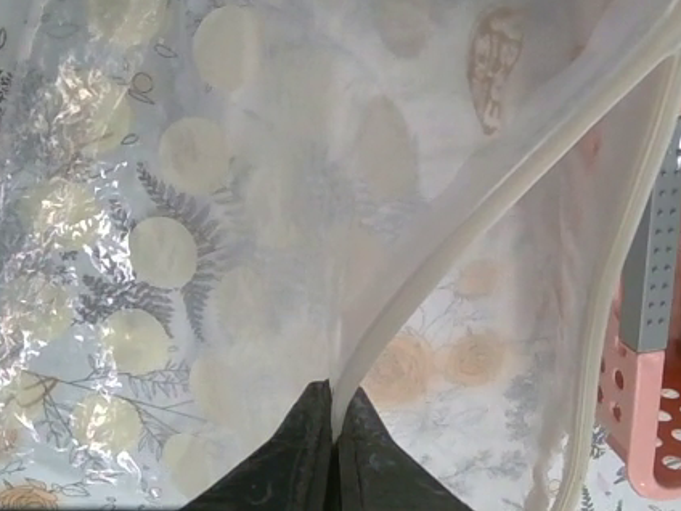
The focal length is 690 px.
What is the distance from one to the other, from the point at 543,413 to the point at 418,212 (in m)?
0.125

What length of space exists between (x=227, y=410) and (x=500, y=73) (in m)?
0.185

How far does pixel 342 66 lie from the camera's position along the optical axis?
27.4cm

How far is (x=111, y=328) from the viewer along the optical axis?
0.286m

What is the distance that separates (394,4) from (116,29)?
0.104 meters

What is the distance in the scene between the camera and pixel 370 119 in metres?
0.282

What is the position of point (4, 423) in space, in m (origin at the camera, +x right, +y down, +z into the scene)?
(-0.143, 0.071, 0.288)

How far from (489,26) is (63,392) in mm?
231

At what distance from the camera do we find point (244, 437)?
31.1 centimetres

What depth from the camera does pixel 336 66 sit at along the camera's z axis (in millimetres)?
274

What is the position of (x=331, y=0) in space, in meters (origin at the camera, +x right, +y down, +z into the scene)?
(-0.003, -0.095, 0.267)

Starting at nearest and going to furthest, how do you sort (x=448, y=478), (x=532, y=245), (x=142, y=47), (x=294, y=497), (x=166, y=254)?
(x=294, y=497) → (x=142, y=47) → (x=166, y=254) → (x=532, y=245) → (x=448, y=478)

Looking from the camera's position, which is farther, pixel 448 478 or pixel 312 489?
pixel 448 478

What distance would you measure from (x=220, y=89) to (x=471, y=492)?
0.745ft

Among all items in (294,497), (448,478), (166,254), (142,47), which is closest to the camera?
(294,497)

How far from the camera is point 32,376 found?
285 mm

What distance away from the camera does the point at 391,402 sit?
1.047ft

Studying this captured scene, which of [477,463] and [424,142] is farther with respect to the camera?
[477,463]

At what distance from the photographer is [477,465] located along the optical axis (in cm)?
33.8

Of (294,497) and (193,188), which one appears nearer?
(294,497)

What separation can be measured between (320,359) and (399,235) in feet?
0.213

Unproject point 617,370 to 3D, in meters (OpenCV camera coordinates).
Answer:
(0.106, 0.044, 0.261)

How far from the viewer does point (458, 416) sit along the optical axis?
0.328 m
